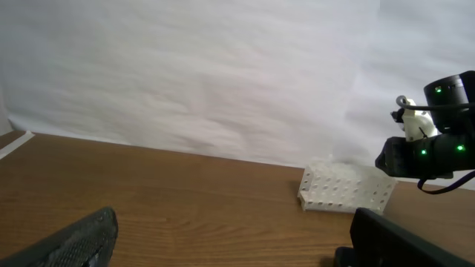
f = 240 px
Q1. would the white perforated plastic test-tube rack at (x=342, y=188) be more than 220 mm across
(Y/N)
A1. N

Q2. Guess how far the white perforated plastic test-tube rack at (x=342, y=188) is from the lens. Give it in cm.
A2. Around 49.6 cm.

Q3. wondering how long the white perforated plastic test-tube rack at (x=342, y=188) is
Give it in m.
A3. Probably 0.189 m.

